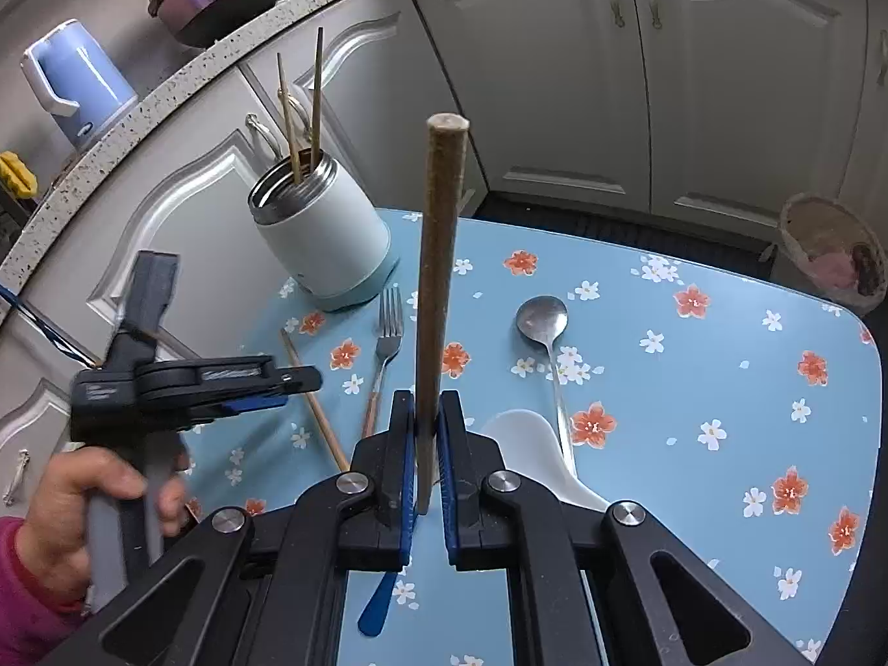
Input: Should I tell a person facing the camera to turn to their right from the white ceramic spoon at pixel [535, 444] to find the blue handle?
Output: yes
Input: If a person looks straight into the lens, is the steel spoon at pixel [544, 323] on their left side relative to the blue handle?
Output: yes
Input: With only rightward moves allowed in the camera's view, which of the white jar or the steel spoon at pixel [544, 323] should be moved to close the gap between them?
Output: the white jar
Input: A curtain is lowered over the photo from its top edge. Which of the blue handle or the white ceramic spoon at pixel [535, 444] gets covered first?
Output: the white ceramic spoon
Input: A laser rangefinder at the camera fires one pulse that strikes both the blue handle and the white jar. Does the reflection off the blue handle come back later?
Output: no
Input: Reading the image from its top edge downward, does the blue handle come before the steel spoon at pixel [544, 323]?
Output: no
